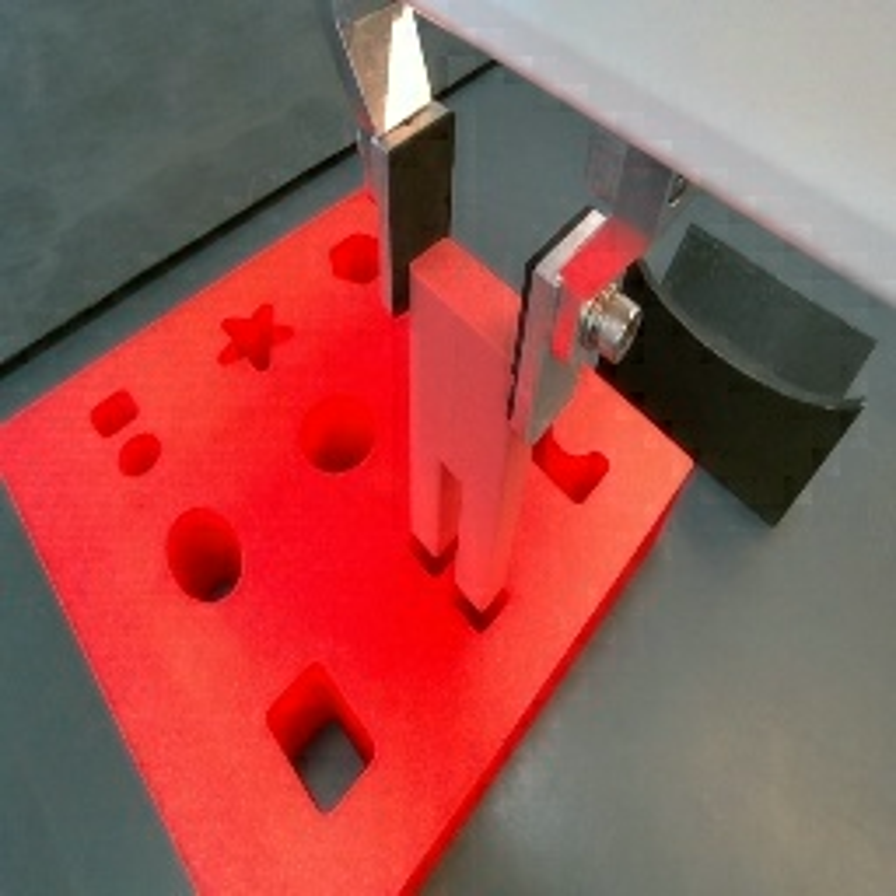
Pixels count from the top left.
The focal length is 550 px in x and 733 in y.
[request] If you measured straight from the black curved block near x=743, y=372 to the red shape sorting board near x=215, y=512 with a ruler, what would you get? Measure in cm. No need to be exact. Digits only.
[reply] 25
